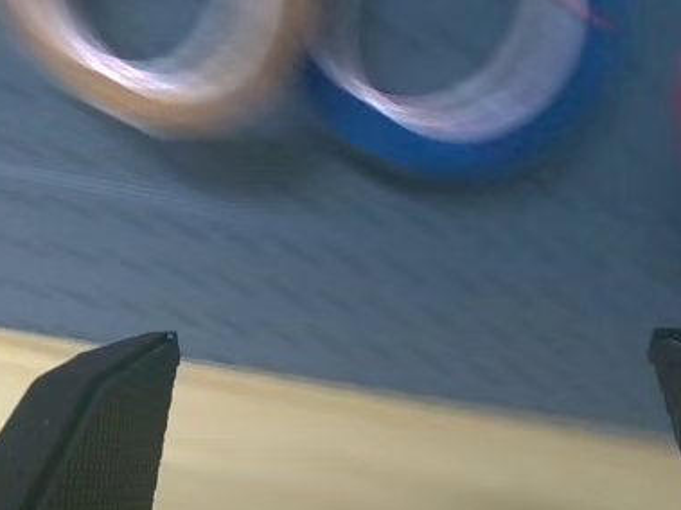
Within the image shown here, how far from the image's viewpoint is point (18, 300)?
309 millimetres

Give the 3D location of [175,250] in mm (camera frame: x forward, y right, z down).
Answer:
(292, -68, -2)

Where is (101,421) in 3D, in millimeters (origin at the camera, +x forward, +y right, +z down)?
(74, -25, 17)

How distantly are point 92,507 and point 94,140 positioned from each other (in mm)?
215

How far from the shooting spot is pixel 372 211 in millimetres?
276

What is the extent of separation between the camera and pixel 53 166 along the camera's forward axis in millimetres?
270

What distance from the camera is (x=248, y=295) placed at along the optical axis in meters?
0.305

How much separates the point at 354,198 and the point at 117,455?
20.3 centimetres

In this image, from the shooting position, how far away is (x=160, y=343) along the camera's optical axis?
96mm

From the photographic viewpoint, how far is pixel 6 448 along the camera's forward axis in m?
0.067

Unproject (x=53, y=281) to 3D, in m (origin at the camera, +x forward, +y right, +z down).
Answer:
(0.303, -0.123, 0.011)

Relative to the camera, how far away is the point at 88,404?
72mm

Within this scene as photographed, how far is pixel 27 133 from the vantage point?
0.862ft

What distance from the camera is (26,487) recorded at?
6.2 cm
